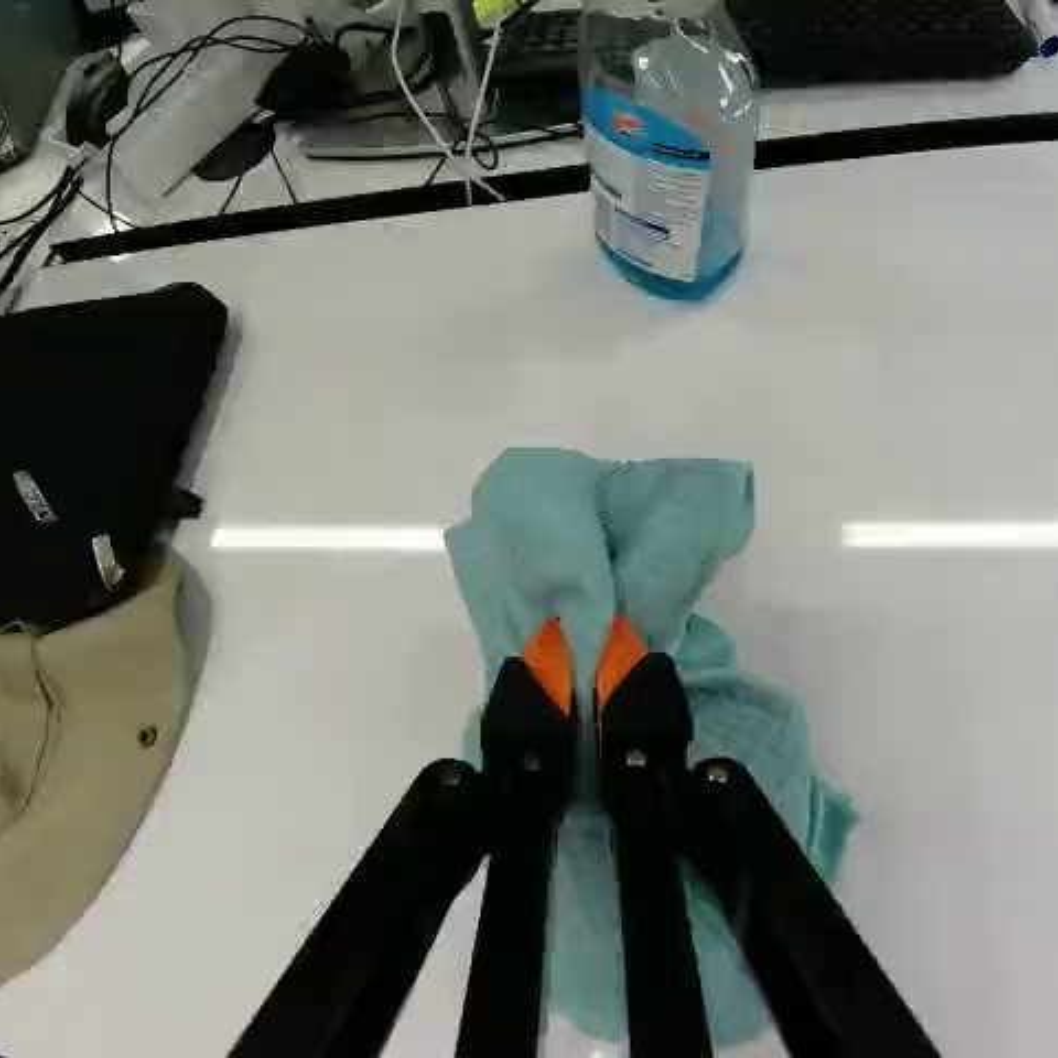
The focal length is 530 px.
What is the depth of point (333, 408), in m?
0.389
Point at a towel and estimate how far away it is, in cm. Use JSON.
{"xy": [571, 538], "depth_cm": 15.0}
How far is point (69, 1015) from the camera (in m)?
0.260
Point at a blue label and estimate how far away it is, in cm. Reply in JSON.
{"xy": [631, 126], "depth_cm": 28.8}
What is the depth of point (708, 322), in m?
0.368
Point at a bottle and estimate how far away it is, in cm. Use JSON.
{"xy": [664, 65], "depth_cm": 26.8}
